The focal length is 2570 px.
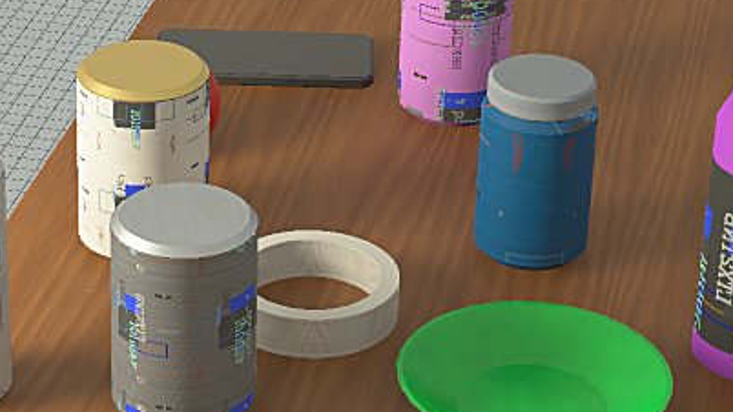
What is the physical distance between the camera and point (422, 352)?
53.15 inches

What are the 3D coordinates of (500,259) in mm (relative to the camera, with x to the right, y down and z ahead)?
(76, 31, 1463)

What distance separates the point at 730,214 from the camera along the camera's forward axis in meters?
1.333

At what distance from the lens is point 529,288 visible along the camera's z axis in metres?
1.449

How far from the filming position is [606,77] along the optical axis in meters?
1.692

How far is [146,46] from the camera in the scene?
4.770 ft

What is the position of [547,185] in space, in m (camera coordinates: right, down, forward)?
(0.101, -0.012, 1.434)

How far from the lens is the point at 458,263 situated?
147.2 cm

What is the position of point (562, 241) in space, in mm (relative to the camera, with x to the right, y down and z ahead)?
(111, 20, 1456)

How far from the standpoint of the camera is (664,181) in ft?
5.143

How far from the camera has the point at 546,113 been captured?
141.5 cm

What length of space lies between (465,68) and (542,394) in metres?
0.311

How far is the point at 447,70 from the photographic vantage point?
1596 millimetres
